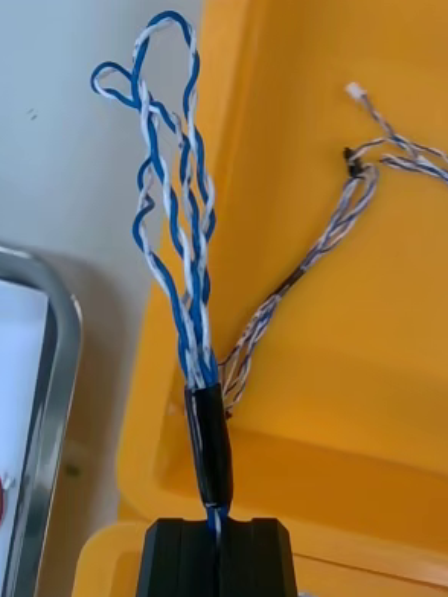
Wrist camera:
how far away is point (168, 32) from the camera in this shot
~28.1 cm
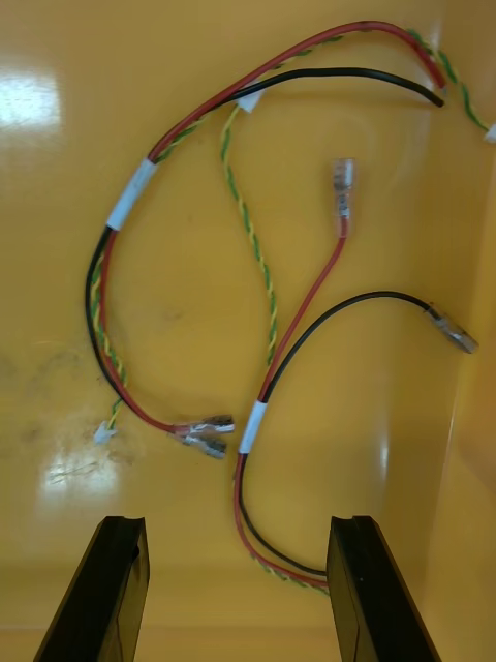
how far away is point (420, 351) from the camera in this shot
~14.6 cm
